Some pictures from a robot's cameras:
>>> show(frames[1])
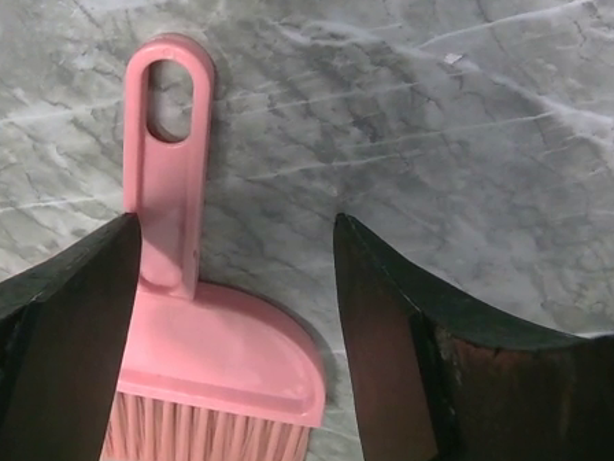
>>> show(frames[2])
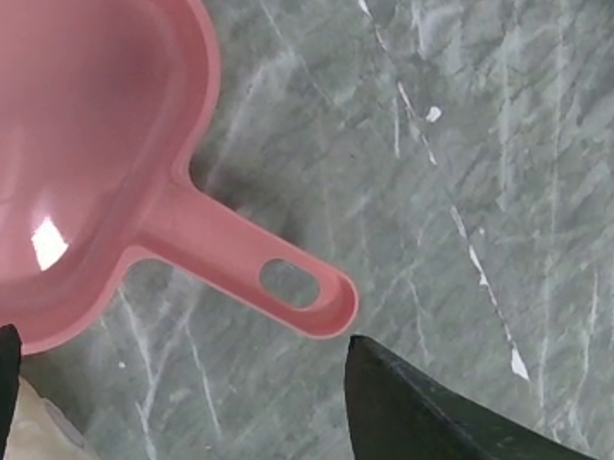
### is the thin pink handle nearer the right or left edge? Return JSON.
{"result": "left"}

